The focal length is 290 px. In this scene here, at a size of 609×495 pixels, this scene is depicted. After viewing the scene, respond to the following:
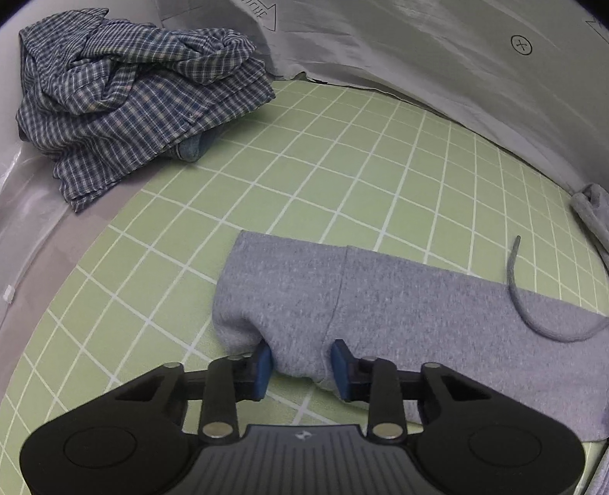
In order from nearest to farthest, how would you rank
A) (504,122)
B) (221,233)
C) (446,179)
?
(221,233) < (446,179) < (504,122)

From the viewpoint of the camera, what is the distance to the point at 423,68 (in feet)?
1.02

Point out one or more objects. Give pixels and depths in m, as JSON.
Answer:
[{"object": "green gridded mat", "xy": [342, 160], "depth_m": 0.262}, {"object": "checked shirt", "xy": [129, 98], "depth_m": 0.208}]

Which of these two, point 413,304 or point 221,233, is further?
point 221,233

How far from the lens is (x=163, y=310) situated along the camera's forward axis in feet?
0.56

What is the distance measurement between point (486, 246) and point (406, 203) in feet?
0.27

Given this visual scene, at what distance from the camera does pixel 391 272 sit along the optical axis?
0.18 metres

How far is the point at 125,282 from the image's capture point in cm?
18.0

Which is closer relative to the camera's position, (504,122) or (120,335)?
(120,335)

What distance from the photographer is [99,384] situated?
137 millimetres

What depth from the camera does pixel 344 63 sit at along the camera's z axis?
351 mm

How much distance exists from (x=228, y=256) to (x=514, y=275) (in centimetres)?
22.9

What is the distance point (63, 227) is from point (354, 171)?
0.950 feet

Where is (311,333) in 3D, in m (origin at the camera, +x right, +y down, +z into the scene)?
(0.004, 0.048, 0.154)

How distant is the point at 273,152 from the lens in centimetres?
26.5

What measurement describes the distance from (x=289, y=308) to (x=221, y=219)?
9.6cm

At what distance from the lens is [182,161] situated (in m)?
0.26

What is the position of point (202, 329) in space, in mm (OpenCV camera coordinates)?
(-63, 50, 165)
